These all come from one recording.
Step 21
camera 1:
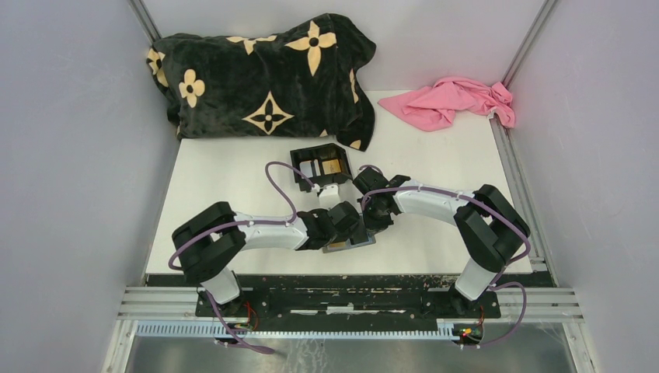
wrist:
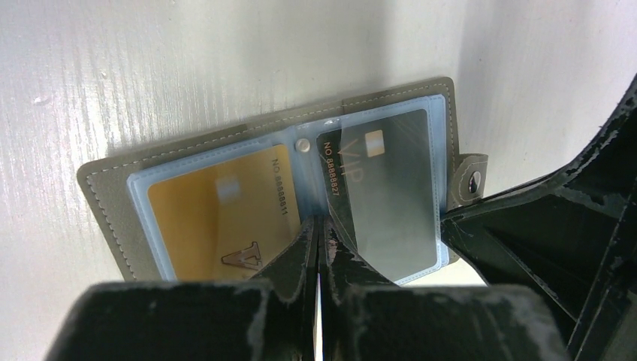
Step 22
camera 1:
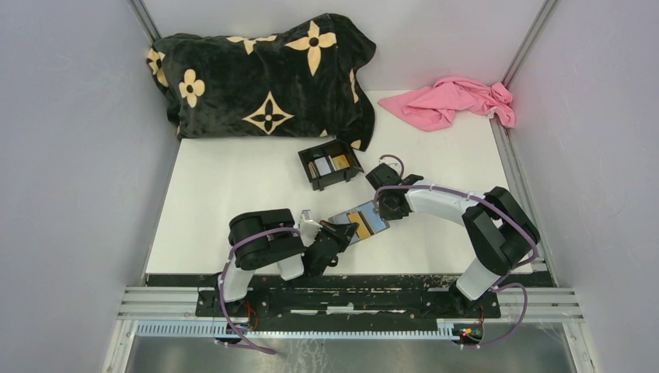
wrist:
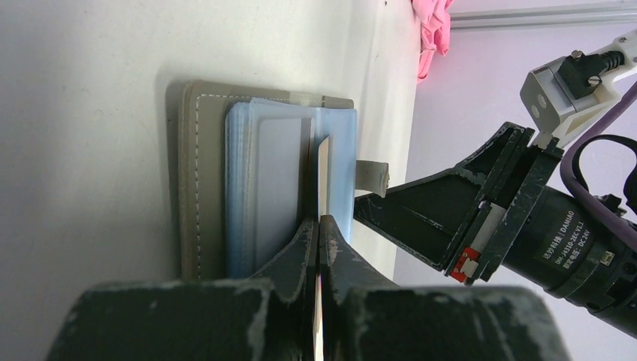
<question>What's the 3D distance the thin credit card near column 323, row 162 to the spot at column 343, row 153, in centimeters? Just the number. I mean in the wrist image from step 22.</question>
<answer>3.3</answer>
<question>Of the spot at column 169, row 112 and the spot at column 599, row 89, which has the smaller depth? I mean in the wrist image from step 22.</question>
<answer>spot at column 169, row 112</answer>
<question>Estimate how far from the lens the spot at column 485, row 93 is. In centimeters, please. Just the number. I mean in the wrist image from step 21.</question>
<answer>16.7</answer>
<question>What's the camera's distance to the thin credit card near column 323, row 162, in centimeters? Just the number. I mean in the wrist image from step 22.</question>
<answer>15.7</answer>
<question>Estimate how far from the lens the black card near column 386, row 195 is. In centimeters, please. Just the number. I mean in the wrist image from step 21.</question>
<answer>15.1</answer>
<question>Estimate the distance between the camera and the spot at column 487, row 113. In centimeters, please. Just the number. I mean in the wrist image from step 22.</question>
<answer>68.6</answer>
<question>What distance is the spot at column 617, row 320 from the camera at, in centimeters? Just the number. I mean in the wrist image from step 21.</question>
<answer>8.0</answer>
